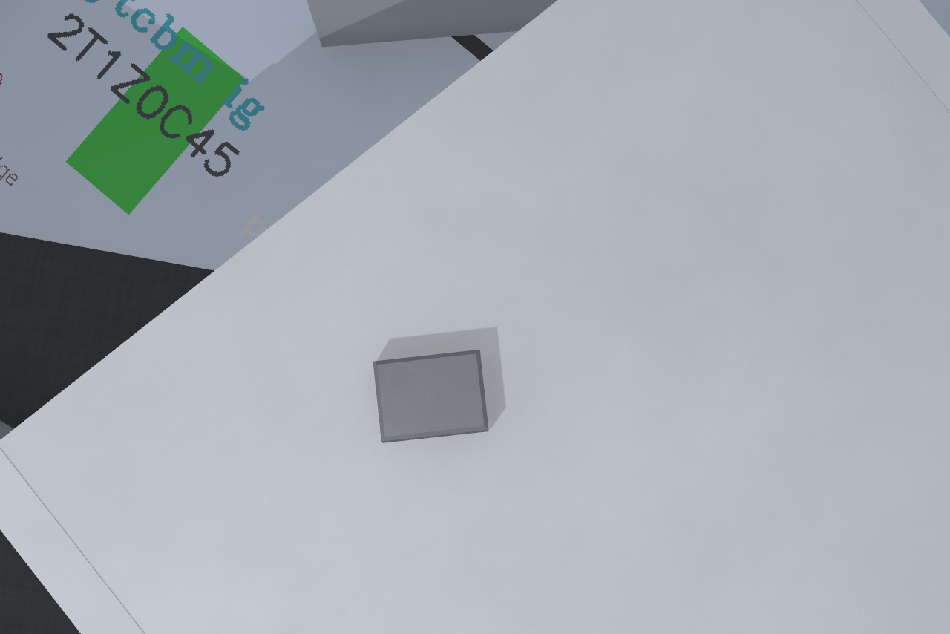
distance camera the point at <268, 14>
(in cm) 106.6
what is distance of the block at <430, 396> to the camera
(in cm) 77.4
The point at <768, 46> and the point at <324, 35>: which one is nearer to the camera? point at <768, 46>
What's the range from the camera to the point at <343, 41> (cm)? 105.3
